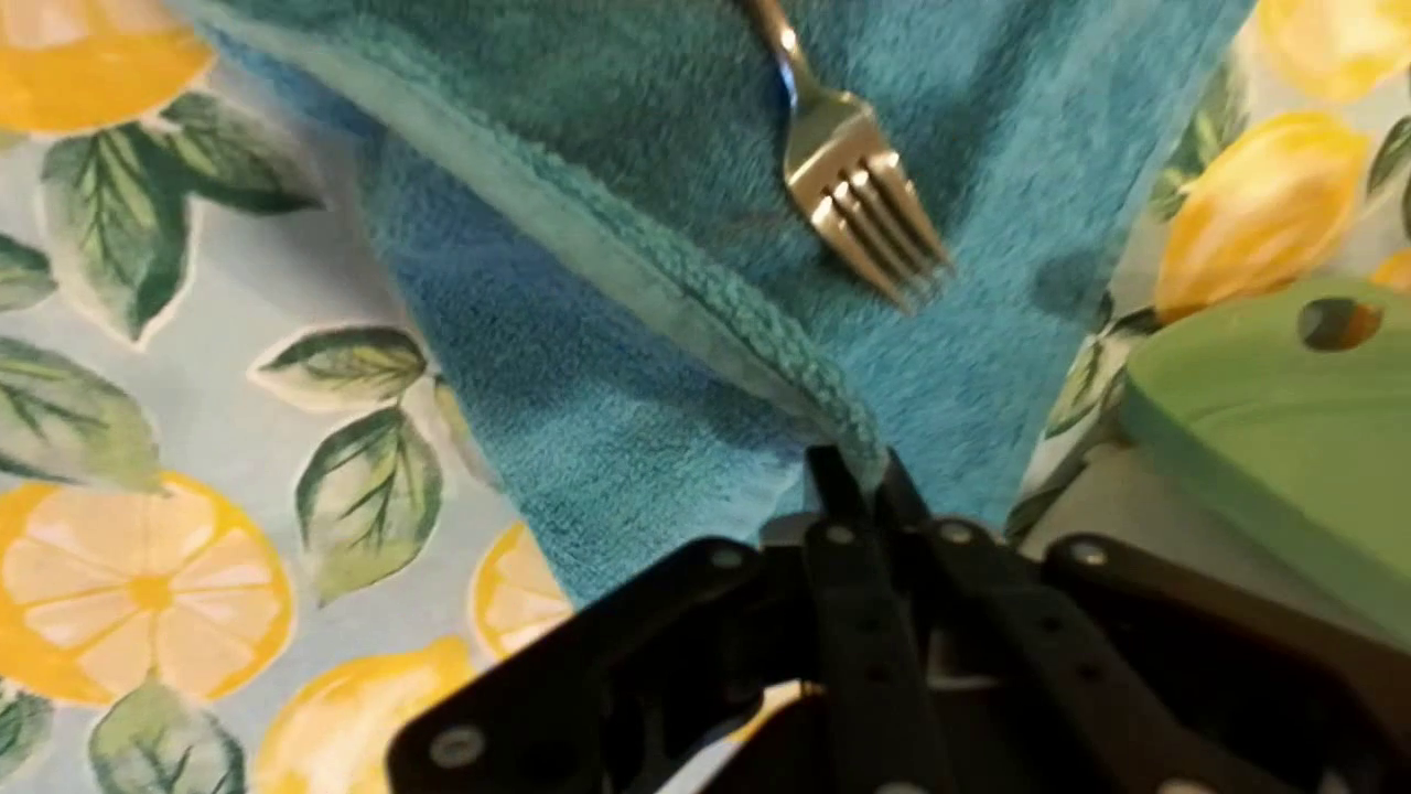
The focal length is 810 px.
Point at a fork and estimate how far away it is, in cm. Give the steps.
Position in the image: (844, 178)
Edge pixels: (785, 180), (880, 126)
Span in pixels = √((880 − 785)² + (180 − 126)²) = 109 px
Actual span ≈ 2.7 cm
Distance from the camera = focal length × actual span / span in pixels = 810 × 2.7 / 109 = 20.1 cm
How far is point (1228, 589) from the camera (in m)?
0.11
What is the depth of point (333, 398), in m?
0.20
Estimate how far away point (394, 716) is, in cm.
25.2
